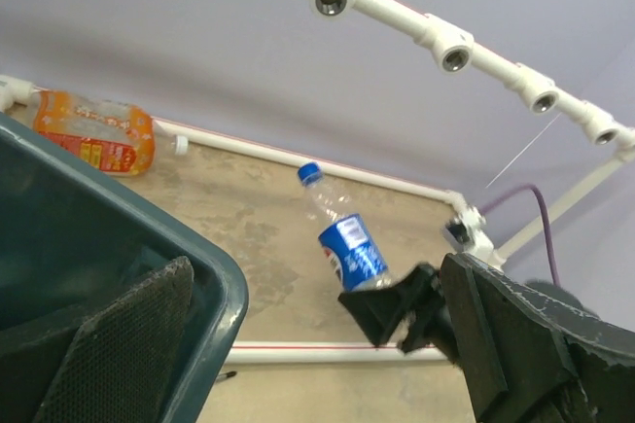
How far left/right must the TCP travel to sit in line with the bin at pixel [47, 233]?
left: 0.122 meters
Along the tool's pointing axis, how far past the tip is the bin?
~0.026 meters
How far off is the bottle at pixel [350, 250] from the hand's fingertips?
~0.336 meters
